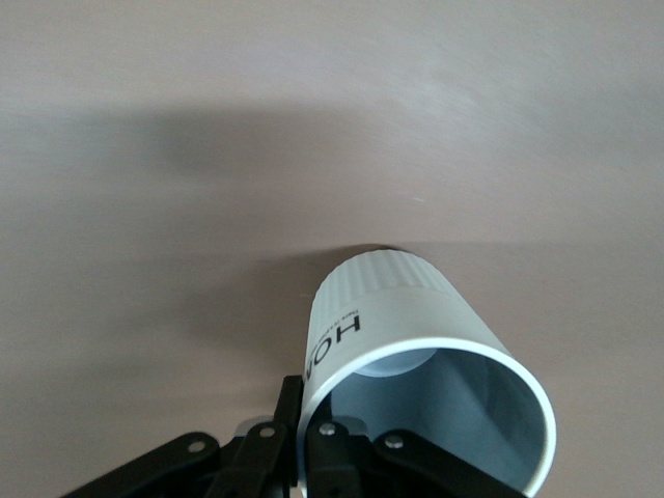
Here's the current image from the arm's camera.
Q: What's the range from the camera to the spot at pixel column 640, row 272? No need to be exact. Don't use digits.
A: twenty-two centimetres
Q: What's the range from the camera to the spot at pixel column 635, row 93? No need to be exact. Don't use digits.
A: nineteen centimetres
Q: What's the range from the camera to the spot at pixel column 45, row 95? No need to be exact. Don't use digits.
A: nineteen centimetres
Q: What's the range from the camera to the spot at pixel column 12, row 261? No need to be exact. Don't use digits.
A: twenty-one centimetres
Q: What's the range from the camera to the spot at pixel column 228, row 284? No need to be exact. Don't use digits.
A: twenty-two centimetres
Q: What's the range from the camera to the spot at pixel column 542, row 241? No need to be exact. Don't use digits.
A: twenty-one centimetres
